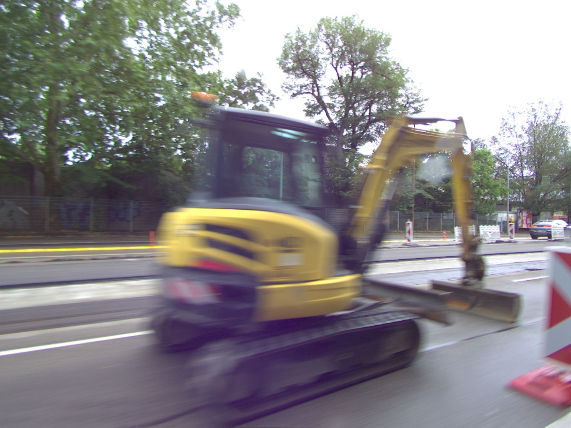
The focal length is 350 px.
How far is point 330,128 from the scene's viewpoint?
3.71 m

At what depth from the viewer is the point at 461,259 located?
20.1 ft

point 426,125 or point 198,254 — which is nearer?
point 198,254

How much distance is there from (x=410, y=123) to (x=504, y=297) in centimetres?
333

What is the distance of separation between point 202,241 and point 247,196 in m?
0.54

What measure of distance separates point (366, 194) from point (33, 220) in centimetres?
2673

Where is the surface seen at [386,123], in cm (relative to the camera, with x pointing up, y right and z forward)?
(113, 132, 467)

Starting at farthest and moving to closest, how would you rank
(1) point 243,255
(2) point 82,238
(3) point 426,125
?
(2) point 82,238, (3) point 426,125, (1) point 243,255

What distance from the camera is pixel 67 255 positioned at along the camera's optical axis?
420 inches

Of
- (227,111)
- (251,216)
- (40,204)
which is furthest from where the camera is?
(40,204)

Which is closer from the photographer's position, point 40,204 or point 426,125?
point 426,125

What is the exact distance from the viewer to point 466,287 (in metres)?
6.33

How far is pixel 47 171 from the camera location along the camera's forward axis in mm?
22198

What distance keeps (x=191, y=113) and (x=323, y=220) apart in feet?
5.71

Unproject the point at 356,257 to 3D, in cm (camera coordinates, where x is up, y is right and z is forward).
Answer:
(-48, 81, 402)

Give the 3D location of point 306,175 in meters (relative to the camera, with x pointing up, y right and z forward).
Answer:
(0.38, 0.22, 3.61)

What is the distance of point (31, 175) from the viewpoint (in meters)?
23.4

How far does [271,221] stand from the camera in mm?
2908

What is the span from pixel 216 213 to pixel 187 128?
998 mm

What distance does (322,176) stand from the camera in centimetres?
394

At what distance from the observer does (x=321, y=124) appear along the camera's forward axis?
12.6 feet

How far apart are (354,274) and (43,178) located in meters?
25.0

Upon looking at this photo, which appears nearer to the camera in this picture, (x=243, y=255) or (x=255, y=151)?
(x=243, y=255)
